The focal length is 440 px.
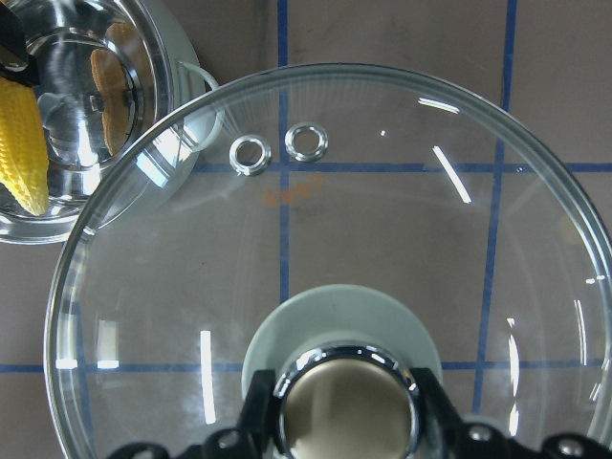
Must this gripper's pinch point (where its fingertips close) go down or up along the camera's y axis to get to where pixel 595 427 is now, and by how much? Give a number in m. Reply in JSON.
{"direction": "down", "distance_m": 0.033}

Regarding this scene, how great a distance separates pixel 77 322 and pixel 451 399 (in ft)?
1.505

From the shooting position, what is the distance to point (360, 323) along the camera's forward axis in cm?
15.7

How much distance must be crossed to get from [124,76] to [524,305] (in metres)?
0.469

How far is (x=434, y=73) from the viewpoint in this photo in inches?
18.33

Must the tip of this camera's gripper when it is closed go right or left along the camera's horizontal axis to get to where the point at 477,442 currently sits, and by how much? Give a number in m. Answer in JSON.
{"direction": "right", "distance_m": 0.030}

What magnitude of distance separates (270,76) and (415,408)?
0.484 ft

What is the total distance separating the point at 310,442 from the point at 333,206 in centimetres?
31.6

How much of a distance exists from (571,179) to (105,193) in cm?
21.2

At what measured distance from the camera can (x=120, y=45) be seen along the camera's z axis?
411 mm

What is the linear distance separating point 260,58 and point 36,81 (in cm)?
21.4

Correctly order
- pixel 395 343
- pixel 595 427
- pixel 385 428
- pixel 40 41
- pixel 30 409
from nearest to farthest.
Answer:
pixel 385 428 < pixel 395 343 < pixel 595 427 < pixel 40 41 < pixel 30 409

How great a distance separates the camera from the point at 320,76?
20.2 cm

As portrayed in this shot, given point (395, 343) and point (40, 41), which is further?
point (40, 41)

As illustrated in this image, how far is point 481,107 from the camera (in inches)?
7.88

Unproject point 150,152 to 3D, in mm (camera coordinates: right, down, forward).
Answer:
(-76, -35, 209)

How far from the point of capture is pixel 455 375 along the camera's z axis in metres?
0.534

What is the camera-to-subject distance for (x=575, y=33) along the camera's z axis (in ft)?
1.511

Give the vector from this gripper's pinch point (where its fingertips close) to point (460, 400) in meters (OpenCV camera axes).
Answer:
(0.168, 0.149, 0.372)

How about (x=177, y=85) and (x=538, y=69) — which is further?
(x=538, y=69)

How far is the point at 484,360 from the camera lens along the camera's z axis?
522 millimetres

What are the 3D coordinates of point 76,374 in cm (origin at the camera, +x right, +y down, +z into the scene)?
(-11.3, 7.1, 21.3)

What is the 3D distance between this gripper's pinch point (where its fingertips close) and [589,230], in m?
0.135

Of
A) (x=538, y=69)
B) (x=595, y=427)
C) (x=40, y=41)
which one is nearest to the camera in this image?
(x=595, y=427)

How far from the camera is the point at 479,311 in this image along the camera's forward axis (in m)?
0.514

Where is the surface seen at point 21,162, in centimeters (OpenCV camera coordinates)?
(-21.7, -4.8, 32.9)

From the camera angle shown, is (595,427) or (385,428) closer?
(385,428)
